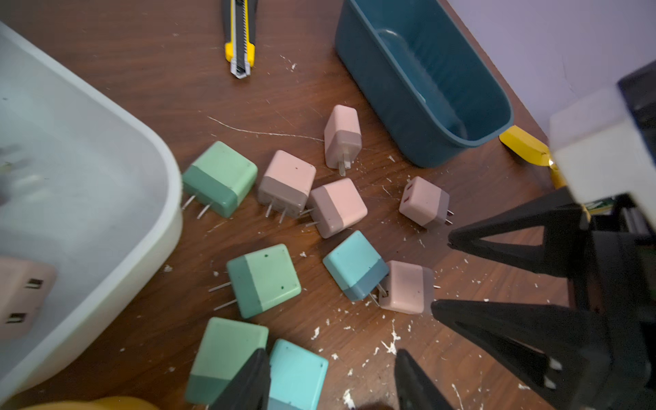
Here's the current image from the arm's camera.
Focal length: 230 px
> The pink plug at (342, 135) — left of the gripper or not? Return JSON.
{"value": false}
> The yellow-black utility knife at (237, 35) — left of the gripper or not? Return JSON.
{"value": true}
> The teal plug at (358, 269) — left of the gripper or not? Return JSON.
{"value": false}
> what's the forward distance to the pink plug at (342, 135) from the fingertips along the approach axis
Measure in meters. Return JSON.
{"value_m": 0.170}
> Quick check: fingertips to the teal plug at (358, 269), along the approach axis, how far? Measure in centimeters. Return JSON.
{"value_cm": 9.6}
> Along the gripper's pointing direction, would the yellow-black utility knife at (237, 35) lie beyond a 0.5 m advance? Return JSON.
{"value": false}
